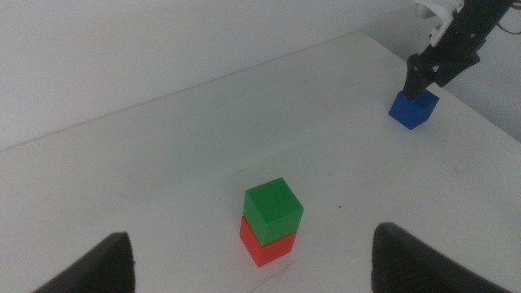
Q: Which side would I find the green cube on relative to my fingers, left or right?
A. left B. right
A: B
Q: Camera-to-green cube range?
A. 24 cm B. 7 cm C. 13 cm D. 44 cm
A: D
